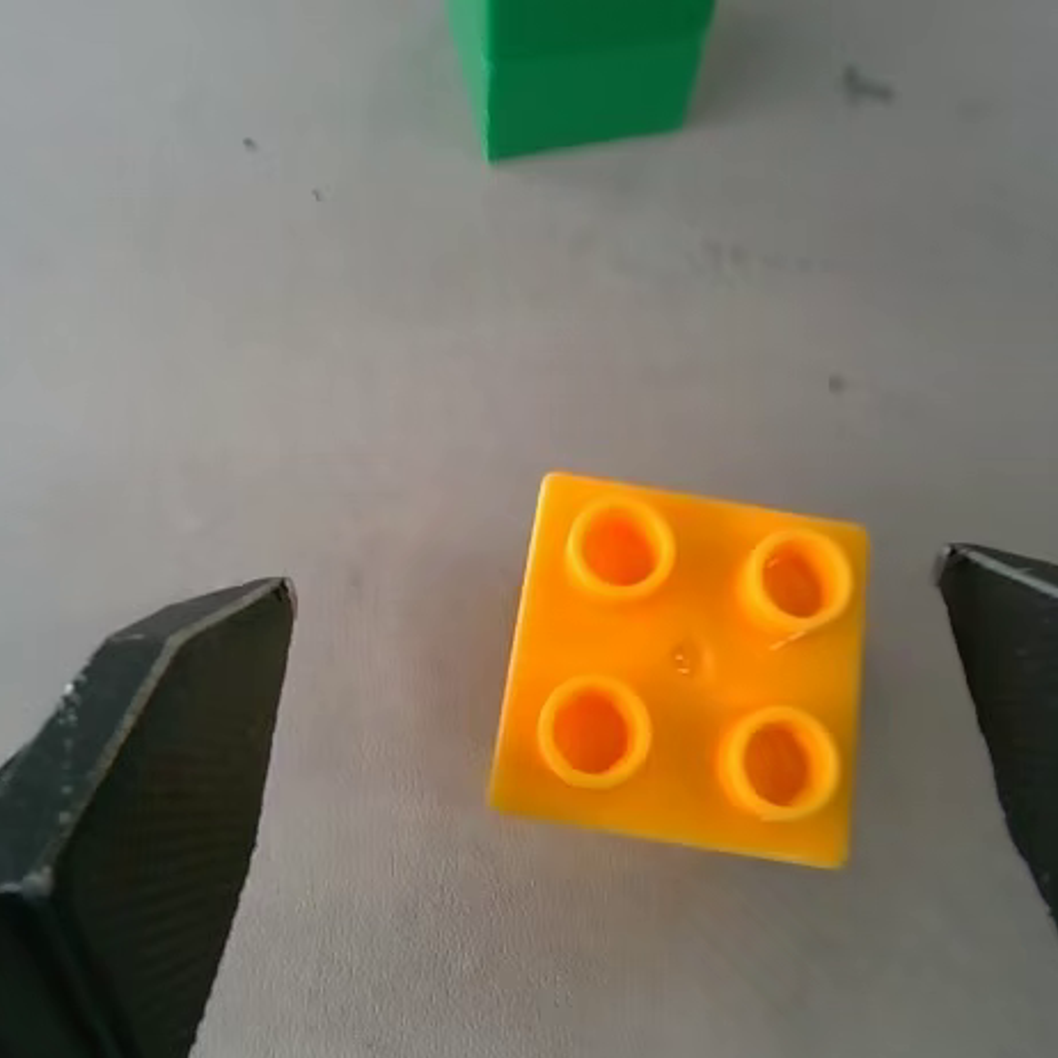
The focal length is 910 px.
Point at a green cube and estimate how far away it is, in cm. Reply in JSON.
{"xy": [559, 69], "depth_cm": 13.1}
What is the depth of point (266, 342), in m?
0.131
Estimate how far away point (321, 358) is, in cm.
13.1
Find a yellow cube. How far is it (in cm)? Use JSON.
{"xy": [681, 708], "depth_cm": 9.2}
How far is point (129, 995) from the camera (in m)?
0.062
